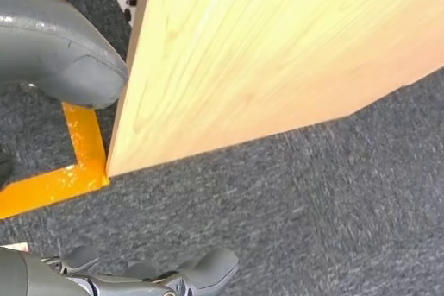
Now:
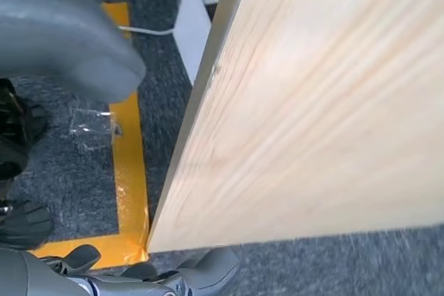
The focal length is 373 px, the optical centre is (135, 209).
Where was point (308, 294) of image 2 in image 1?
[255, 190]
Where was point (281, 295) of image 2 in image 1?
[233, 195]
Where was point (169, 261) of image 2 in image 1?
[129, 182]
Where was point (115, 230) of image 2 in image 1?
[74, 161]
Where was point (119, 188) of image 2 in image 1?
[70, 121]
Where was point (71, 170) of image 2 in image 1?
[19, 109]
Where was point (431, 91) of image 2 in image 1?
out of view
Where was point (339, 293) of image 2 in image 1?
[281, 185]
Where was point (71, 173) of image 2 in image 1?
[20, 112]
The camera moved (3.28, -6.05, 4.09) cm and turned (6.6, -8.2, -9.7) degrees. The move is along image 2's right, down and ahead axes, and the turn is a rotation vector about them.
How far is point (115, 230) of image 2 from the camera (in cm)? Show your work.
Same point in image 1: (74, 161)
Lens distortion: small
Without the rotation = (74, 161) rotated by (-6.6, 8.2, 9.7) degrees = (133, 199)
Shift in y = 199 - 230 = -31 px
Pixels from centre = 199 - 209 = -10 px
Depth = (focal length × move down - pixels from centre × move ahead) / shift = (373 × (-6.05) - (-10) × 4.09) / (-31) = (-2256.65 - (-40.9)) / (-31) = -2215.75 / (-31) = 71.5 cm
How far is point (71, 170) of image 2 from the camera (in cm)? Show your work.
Same point in image 1: (19, 109)
Lens distortion: small
Without the rotation = (19, 109) rotated by (-6.6, 8.2, 9.7) degrees = (91, 143)
Shift in y = 143 - 170 = -27 px
Pixels from centre = 143 - 209 = -66 px
Depth = (focal length × move down - pixels from centre × move ahead) / shift = (373 × (-6.05) - (-66) × 4.09) / (-27) = (-2256.65 - (-269.94)) / (-27) = -1986.71 / (-27) = 73.6 cm
